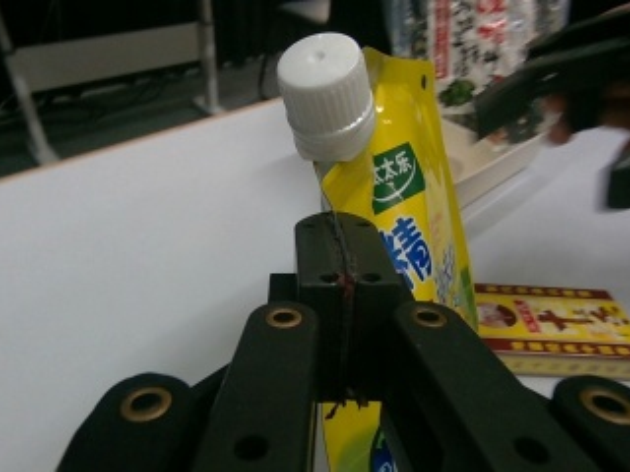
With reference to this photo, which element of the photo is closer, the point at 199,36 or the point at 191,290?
the point at 191,290

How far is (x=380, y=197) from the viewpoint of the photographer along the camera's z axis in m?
0.120

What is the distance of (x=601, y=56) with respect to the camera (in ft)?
0.730

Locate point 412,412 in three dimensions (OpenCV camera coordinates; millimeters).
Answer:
(16, 29, 71)

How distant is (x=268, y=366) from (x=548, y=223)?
1.354 ft

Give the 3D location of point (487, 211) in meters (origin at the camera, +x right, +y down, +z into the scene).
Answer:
(0.162, -0.023, 0.413)

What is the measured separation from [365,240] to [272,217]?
288 millimetres

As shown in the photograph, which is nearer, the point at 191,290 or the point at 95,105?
the point at 191,290

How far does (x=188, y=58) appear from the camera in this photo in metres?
1.835

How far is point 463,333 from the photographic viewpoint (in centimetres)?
7.0

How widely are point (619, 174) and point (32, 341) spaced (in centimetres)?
31.9

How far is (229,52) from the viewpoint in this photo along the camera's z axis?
244.3 centimetres

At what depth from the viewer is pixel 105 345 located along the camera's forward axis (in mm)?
260

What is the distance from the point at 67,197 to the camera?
374 millimetres

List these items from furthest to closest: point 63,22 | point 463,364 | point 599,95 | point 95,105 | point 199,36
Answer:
1. point 95,105
2. point 199,36
3. point 63,22
4. point 599,95
5. point 463,364

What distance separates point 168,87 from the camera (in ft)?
7.163

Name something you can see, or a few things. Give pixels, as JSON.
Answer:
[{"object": "white cap", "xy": [325, 95]}]

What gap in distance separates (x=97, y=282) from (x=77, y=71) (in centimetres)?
158.0
